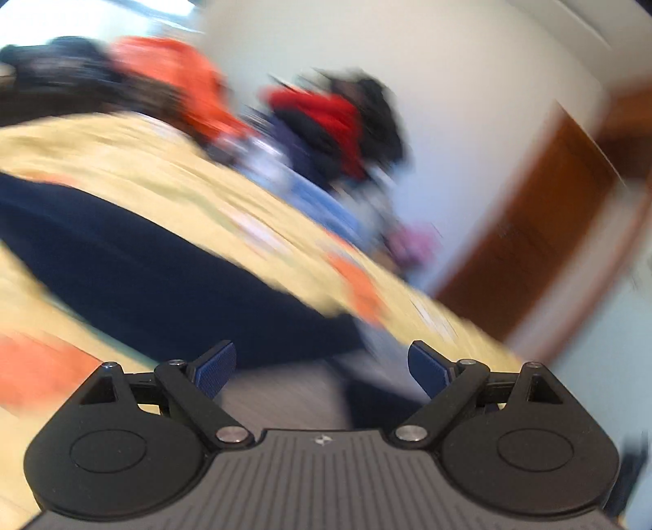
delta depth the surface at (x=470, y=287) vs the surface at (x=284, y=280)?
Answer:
1.9 m
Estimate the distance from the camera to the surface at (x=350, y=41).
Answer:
1.8 m
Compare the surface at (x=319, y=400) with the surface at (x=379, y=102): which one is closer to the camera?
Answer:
the surface at (x=319, y=400)
